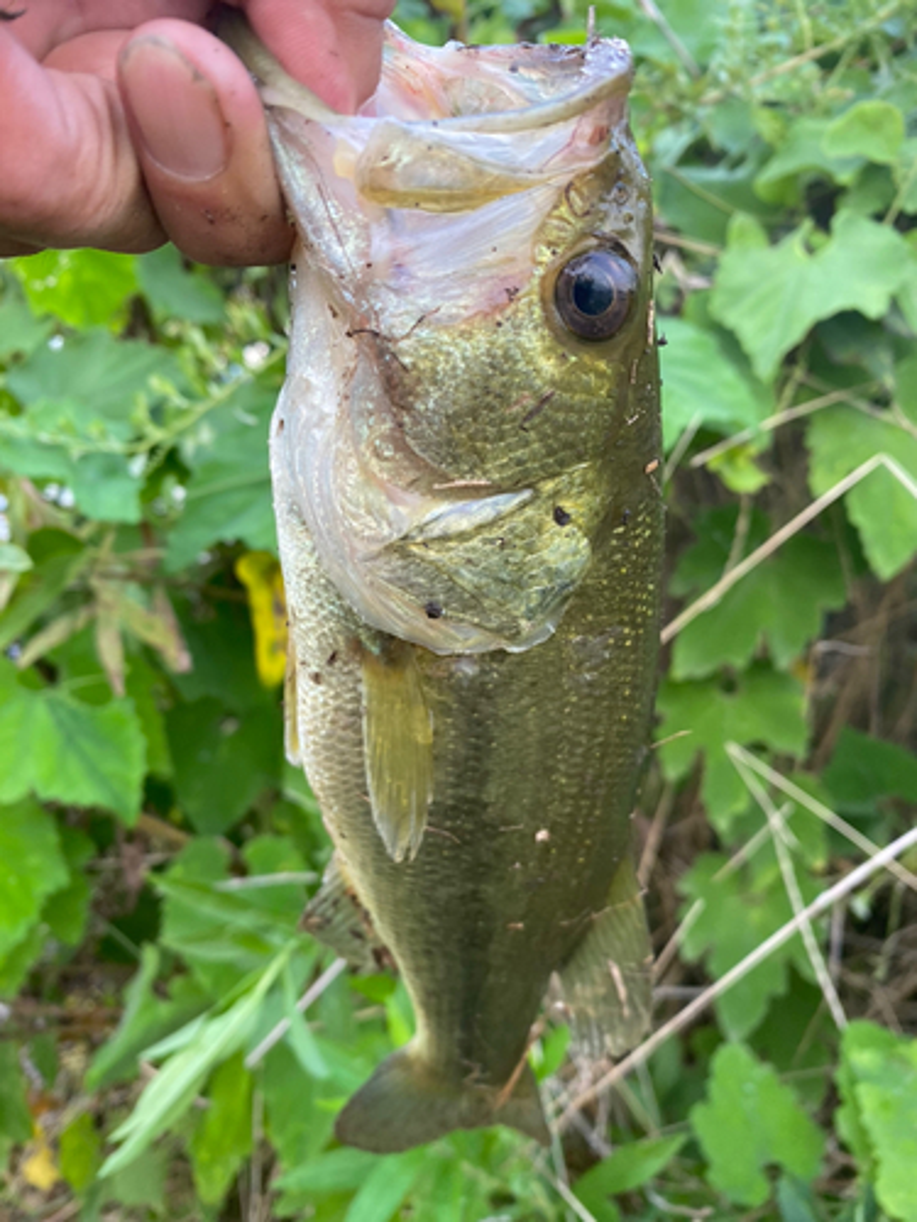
What's the camera's distance to the broad green leaf at [189, 1071] in centimetres? Round it. Reply in plain English.
The broad green leaf at [189, 1071] sits about 31 cm away.
Need depth of the spot at [852, 135] from the camera. (Unit: centimetres) Round it. Reply in plain English.
The spot at [852, 135] sits about 37 cm away.
What's the as-the-crow-flies distance from the spot at [409, 160] to the broad green leaf at [189, 1071] in centimetres? Round it. Reply in plain English.
approx 22 cm
Find the distance between the spot at [541, 358] and the camera. (Unit: centimetres) Round it. Reply in plain English.
The depth is 22 cm.
Find the distance between the spot at [852, 135] and the spot at [424, 392]. (Unit: centimetres) Round it. Reply in plain English.
approx 22 cm
Find the depth of the spot at [424, 392]. (Unit: centimetres) Round it. Reply in plain English.
The depth is 22 cm.
Give me the depth of the spot at [409, 160]. (Unit: centimetres) Round it. Reply in plain English.
20 cm from the camera.
